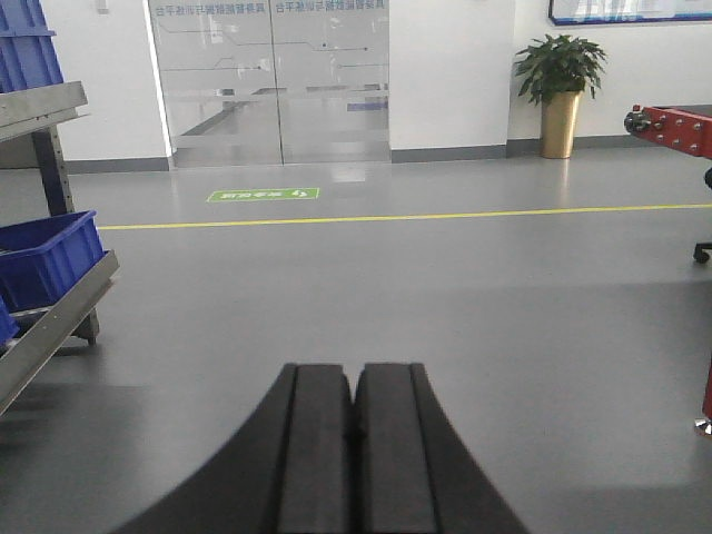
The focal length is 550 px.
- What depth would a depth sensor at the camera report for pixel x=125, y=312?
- About 2.16 meters
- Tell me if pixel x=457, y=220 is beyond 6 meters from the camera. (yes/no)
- No
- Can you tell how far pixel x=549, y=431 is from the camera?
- About 1.43 meters
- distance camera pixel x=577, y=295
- About 2.14 meters
